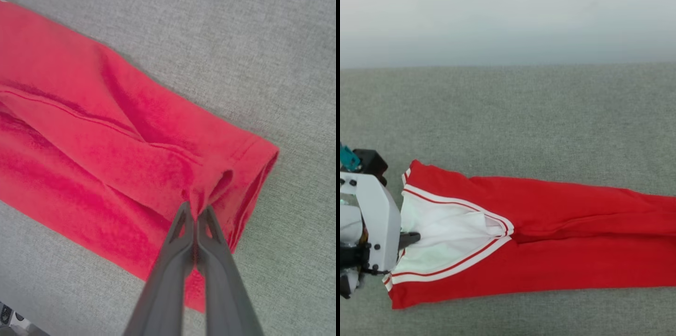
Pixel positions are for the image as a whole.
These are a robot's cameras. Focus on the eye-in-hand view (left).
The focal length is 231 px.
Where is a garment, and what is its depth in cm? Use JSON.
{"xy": [81, 154], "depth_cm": 15.3}
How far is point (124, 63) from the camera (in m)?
0.155
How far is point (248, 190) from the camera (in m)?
0.133
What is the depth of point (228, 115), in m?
0.149
